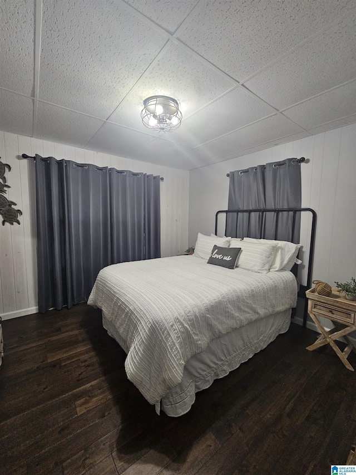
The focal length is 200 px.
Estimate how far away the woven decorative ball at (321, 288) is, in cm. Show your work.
Opposite edges: (314, 288), (331, 288)
True size ~ 18.0 cm
Apparent size = 331 - 314 = 17 px
Depth = focal length * true size / apparent size = 200 * 18.0 / 17 = 211.8 cm
